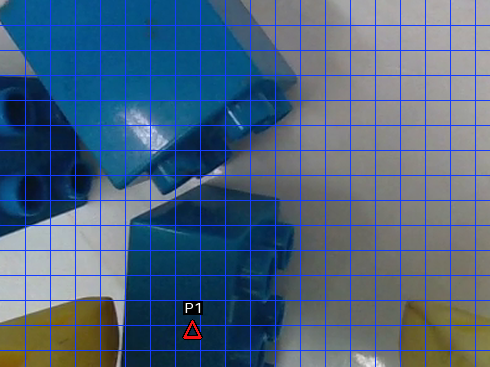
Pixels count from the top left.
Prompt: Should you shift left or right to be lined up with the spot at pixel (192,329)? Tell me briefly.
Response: Left, that's it.

